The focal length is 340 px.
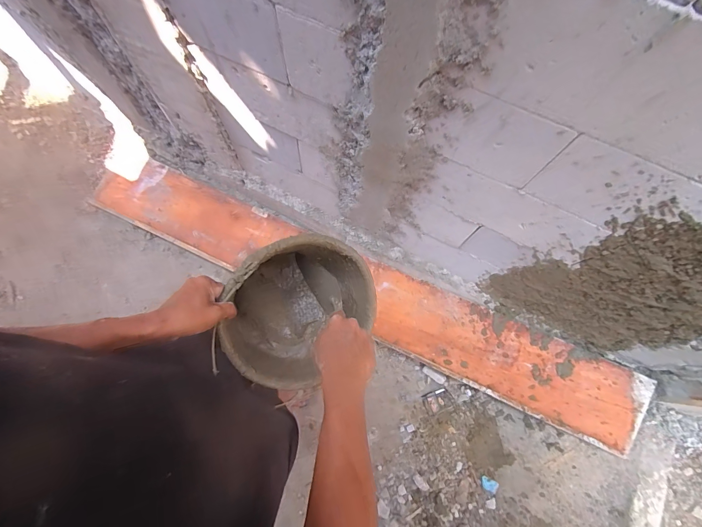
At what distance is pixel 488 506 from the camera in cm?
123.1

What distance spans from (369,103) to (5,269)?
1662mm

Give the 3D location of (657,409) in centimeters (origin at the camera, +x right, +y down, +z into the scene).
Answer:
(110.6, 52.8, 121.4)

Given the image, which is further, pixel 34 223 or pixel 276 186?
pixel 34 223

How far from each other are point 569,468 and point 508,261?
834mm

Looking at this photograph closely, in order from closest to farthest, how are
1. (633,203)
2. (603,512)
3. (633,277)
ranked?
(633,203) < (633,277) < (603,512)

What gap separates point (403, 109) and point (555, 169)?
1.040 ft

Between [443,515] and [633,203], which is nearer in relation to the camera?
[633,203]

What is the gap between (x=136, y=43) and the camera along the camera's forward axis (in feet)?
2.988

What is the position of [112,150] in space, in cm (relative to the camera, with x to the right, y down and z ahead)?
(-108.1, -51.1, 152.3)

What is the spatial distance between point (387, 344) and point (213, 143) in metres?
1.025

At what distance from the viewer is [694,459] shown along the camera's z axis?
47.12 inches

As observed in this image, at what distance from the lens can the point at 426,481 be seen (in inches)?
49.94

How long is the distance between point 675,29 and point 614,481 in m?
1.431

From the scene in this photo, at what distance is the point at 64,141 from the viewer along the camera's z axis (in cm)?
153.0

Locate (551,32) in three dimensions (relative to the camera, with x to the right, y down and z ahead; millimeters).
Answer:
(270, -312, 454)

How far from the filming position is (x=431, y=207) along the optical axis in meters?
0.987

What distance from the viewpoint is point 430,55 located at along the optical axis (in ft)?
1.805

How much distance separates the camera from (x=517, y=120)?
23.47 inches

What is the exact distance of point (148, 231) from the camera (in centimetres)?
145.7

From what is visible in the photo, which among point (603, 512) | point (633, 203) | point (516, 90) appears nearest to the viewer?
point (516, 90)

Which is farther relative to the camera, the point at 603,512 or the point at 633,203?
the point at 603,512

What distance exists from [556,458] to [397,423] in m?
0.589
